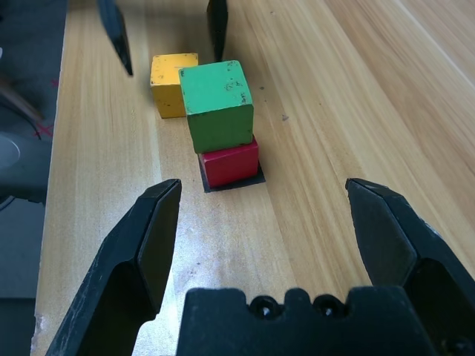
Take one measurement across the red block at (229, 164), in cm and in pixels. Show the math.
Real size ≈ 3.9 cm
Opposite edges: (205, 172), (258, 155)
Size in the image = √((258 - 205)² + (172 - 155)²) = 56 px
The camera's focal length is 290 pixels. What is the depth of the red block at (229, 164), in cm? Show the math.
Distance = focal length × real size / size in the image = 290 × 3.9 / 56 = 20.2 cm
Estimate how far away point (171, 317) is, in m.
0.181
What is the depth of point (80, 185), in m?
0.229
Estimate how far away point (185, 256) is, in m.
0.201
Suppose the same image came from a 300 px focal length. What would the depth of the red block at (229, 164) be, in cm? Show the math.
Distance = focal length × real size / size in the image = 300 × 3.9 / 56 = 20.9 cm
